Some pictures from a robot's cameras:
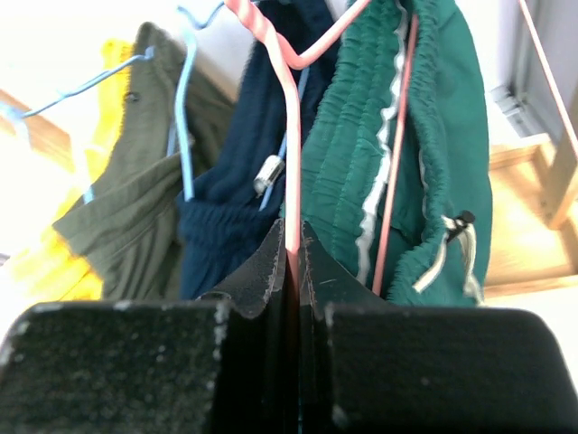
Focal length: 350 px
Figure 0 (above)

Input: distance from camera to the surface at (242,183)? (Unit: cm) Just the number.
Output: 28.3
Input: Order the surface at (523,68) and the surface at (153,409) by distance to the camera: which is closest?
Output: surface at (153,409)
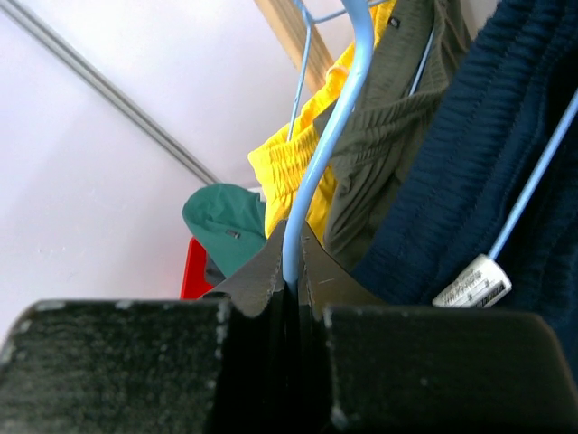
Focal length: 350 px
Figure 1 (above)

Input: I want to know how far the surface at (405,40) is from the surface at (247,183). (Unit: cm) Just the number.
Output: 57.0
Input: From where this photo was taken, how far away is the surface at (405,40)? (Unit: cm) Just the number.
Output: 39.2
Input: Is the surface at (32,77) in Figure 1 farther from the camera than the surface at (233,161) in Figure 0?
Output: Yep
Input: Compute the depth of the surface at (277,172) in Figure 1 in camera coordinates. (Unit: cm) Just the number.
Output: 33.3
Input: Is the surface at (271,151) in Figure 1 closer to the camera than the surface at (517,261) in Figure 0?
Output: Yep
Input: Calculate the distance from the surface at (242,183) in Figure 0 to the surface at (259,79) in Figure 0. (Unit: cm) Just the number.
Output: 10.2
